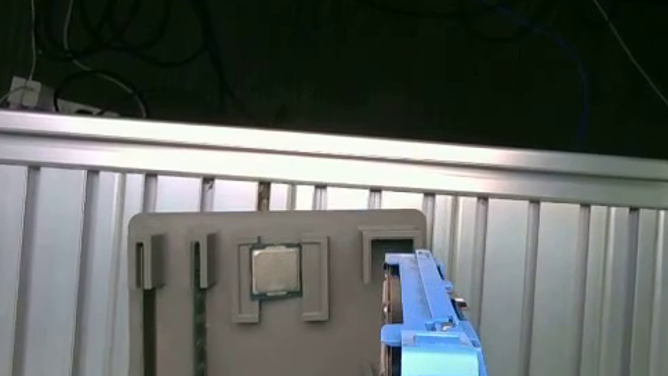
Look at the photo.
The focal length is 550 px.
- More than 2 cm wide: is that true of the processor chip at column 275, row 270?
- Yes
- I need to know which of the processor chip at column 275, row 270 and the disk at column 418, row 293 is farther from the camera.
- It's the processor chip.
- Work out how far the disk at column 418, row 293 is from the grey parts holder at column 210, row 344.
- approx 25.6 cm
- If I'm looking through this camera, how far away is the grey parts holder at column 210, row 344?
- Roughly 37.7 cm from the viewpoint.
